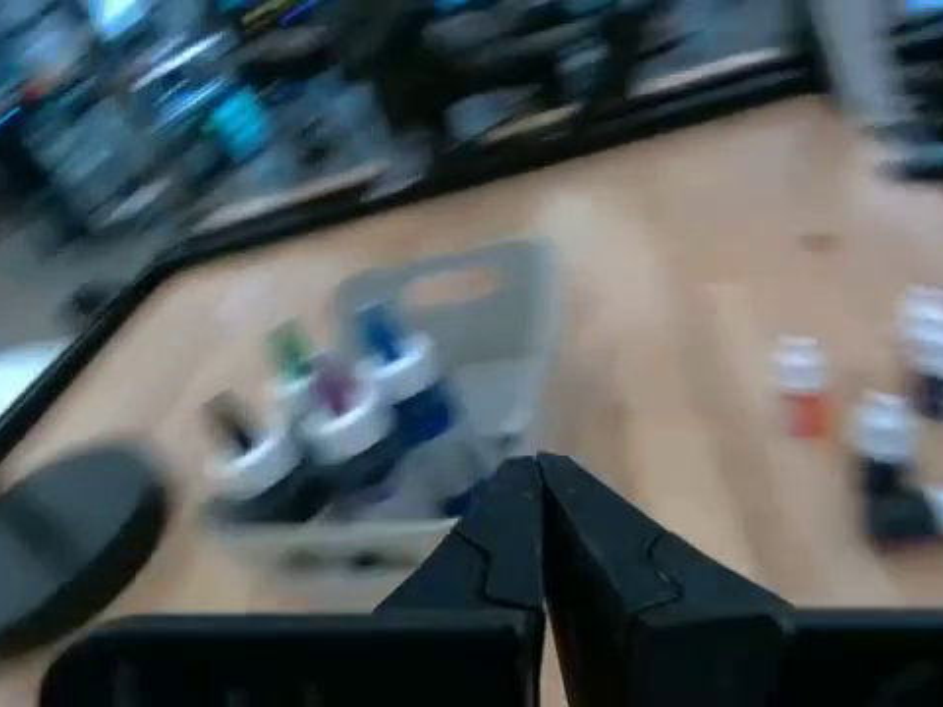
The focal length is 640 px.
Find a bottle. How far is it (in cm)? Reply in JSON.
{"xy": [800, 356], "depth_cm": 27.3}
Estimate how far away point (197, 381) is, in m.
0.52
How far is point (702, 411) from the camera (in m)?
0.32
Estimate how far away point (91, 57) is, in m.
3.69
